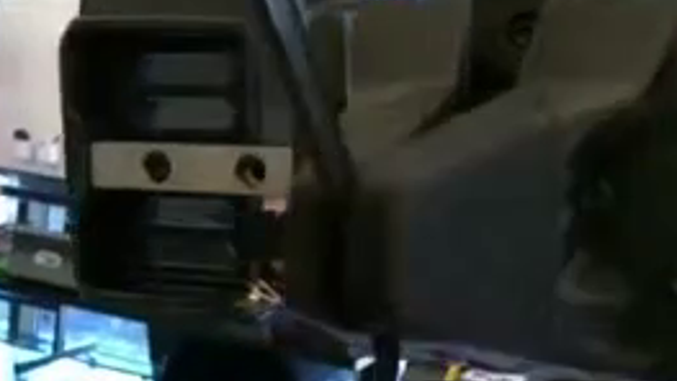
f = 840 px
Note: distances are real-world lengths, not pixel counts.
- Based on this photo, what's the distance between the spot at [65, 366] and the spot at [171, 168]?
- 458.0 cm
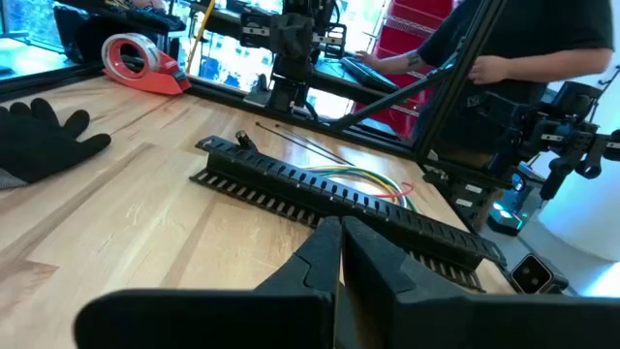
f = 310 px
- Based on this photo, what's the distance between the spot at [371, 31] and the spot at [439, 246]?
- 356.7 cm
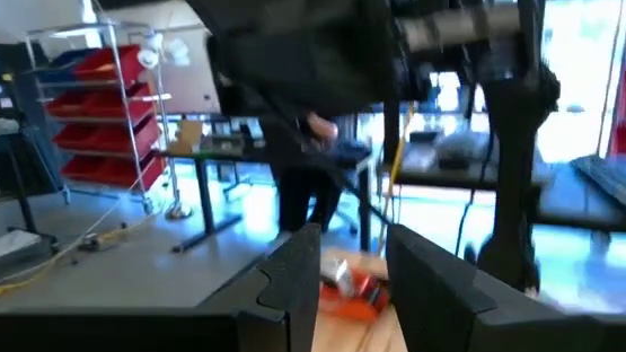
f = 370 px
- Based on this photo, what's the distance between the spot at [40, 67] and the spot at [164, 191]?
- 194.5 cm
